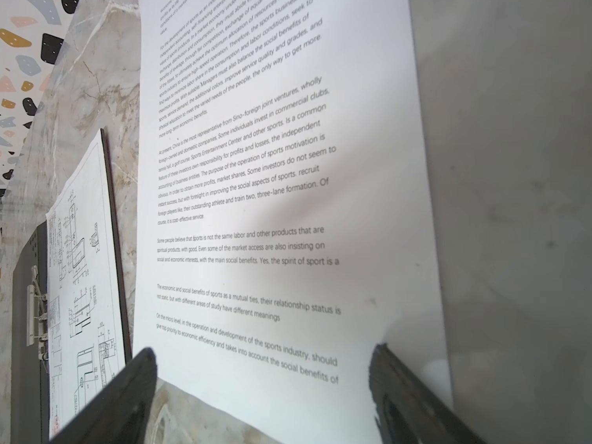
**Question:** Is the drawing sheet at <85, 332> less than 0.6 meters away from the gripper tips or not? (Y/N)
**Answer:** Y

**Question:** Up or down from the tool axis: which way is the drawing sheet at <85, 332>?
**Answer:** down

